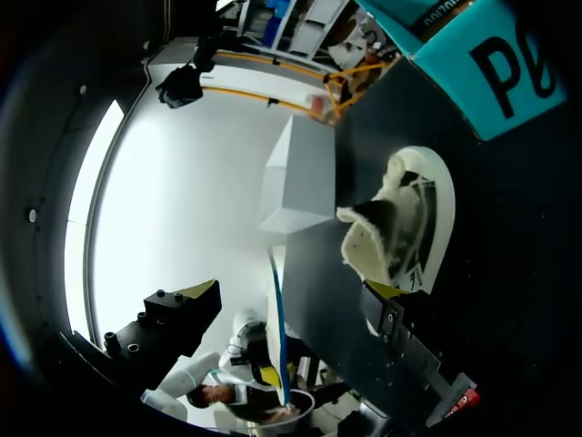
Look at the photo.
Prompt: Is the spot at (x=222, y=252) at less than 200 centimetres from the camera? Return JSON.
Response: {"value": true}

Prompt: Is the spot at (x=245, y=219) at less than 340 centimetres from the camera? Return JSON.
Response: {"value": true}

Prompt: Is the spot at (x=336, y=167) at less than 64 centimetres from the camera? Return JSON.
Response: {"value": true}

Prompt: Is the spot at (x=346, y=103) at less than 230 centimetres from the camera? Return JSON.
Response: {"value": true}

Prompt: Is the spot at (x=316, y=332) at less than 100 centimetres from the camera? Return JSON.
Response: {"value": true}

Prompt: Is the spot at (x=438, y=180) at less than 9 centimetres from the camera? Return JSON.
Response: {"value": false}

